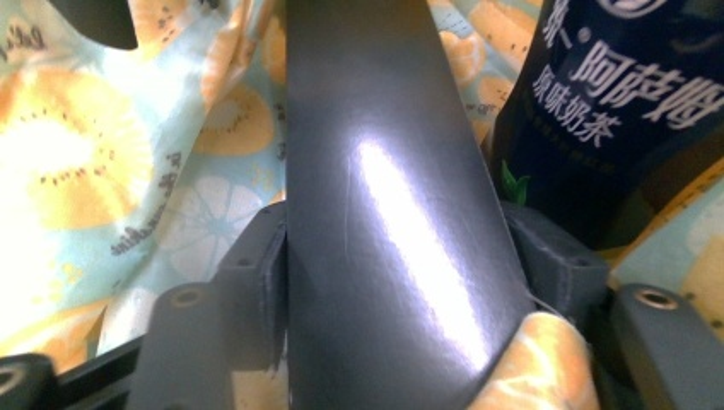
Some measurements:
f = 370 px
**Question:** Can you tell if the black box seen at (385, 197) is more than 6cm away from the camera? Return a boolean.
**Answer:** True

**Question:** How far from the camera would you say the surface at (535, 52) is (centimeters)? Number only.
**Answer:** 8.2

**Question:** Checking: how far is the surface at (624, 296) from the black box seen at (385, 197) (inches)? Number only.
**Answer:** 2.0

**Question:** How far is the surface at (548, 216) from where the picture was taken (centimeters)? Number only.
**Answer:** 8.4

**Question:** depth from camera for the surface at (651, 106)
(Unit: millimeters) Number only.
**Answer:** 62

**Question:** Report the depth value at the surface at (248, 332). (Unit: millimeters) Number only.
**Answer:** 70

